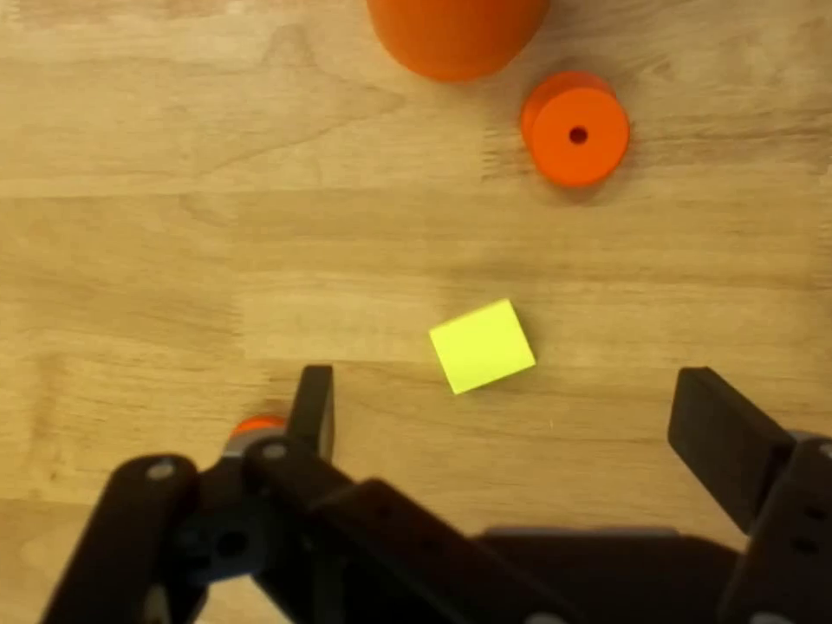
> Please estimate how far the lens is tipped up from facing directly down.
10°
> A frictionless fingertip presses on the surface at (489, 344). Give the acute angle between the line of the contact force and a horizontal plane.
89°
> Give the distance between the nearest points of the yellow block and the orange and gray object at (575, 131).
4.8 centimetres
